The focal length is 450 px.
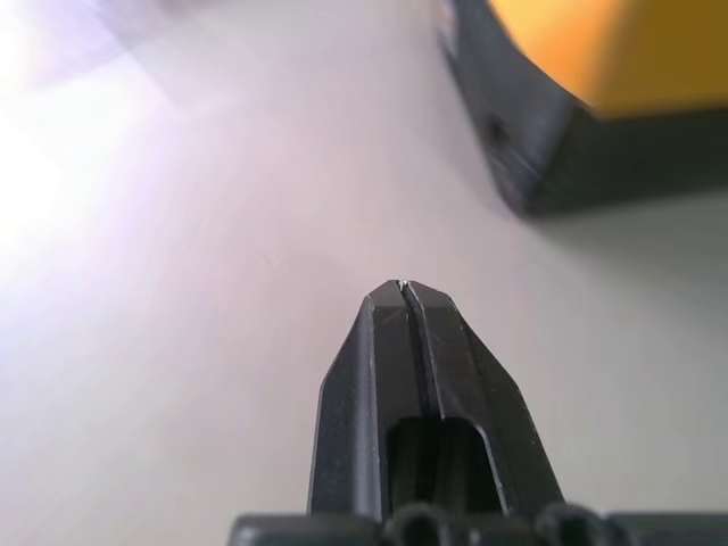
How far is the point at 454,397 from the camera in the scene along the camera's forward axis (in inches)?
2.46

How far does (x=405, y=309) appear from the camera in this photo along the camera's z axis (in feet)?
0.256

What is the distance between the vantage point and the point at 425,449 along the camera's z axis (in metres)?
0.061

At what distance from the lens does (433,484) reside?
2.43 inches

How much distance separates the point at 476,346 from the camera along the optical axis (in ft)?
0.240

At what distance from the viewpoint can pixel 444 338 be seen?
7.2 cm

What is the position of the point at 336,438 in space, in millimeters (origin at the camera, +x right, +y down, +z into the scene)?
(-4, 22, 61)

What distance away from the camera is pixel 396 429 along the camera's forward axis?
5.9 centimetres

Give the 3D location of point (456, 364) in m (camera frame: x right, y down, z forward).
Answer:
(0.014, 0.014, 0.068)

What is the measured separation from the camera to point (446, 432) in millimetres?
61

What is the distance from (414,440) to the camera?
61mm

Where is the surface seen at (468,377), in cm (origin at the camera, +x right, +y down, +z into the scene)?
(1.5, 1.5, 6.6)
